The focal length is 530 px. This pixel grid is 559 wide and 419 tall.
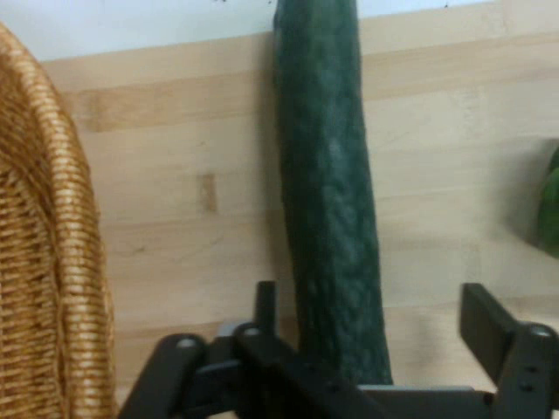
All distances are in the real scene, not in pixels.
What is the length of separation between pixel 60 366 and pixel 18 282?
0.141 ft

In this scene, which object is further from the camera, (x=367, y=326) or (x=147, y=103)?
(x=147, y=103)

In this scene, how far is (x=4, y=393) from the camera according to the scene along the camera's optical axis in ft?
0.746

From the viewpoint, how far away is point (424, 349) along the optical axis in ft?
0.743

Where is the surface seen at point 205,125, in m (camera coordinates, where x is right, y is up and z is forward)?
(-0.036, 0.041, 0.259)

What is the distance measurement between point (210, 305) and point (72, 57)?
148mm

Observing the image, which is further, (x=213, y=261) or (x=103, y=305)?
(x=213, y=261)

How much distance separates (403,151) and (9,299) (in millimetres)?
190

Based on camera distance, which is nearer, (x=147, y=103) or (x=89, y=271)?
(x=89, y=271)

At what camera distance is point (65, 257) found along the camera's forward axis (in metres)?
0.167

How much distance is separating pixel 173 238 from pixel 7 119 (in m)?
0.088

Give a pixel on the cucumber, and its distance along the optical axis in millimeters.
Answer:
(327, 193), 207 millimeters

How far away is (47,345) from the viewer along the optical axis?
0.758 feet

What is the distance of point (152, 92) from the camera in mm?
266

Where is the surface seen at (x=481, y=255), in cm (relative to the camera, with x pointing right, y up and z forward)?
(8.8, -2.0, 23.2)

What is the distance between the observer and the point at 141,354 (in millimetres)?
237

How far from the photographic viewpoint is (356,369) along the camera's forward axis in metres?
0.190

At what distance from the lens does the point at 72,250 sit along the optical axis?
16.8 cm
